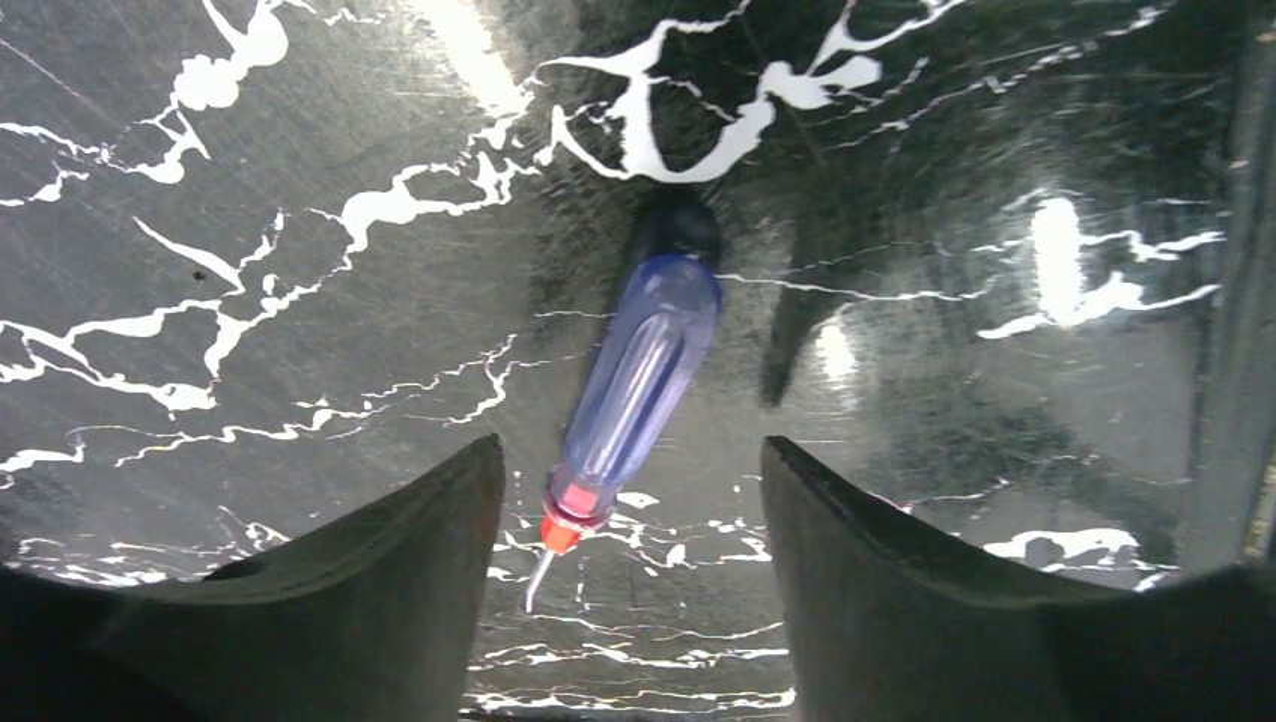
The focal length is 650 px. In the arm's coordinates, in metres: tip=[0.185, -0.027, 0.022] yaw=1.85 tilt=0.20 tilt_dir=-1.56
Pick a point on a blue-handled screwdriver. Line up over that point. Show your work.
Blue-handled screwdriver: pixel (641, 375)
Where the gripper would land: (630, 451)
Error right in the picture ≈ 0.002 m
Error up in the picture ≈ 0.025 m
Picture right, in the arm's axes = (cos(yaw), sin(yaw)) = (cos(1.85), sin(1.85)) = (-0.276, 0.961)
Picture up, in the arm's axes = (-sin(yaw), cos(yaw)) = (-0.961, -0.276)
Move = error right * picture right + error up * picture up = 0.002 * (-0.276, 0.961) + 0.025 * (-0.961, -0.276) = (-0.025, -0.005) m
New position = tip + move = (0.185, -0.027) + (-0.025, -0.005) = (0.160, -0.032) m
Length of the move = sqrt((-0.025)^2 + (-0.005)^2) = 0.025 m
Lined up before the move (within 0.02 m)? 0.025 >= 0.02, so no
